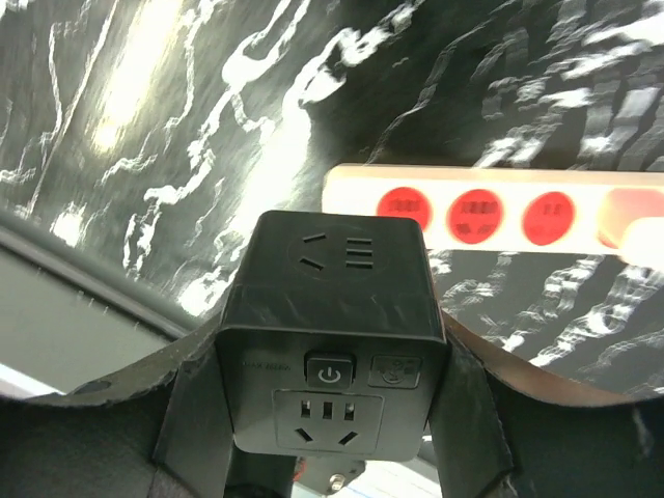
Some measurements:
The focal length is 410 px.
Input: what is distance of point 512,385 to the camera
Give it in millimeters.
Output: Roughly 70 millimeters.
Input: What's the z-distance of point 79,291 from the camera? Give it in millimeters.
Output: Roughly 325 millimeters.
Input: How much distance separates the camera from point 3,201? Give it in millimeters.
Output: Roughly 291 millimeters.
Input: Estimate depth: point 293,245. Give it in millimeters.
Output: Roughly 126 millimeters.
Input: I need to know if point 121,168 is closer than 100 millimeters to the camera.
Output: No.
